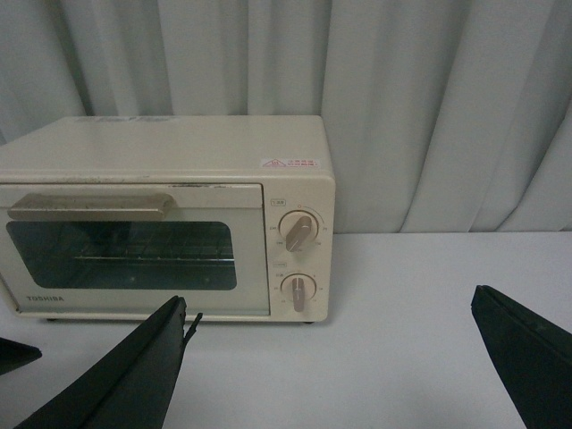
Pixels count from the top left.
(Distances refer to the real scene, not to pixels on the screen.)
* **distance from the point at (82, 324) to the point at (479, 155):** 561 mm
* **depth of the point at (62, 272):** 373 mm
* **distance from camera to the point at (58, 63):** 441 mm
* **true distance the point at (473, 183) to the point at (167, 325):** 539 mm
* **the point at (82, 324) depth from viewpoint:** 424 mm
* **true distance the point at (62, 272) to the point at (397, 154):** 448 mm
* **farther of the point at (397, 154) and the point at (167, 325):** the point at (397, 154)
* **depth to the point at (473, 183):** 524 mm
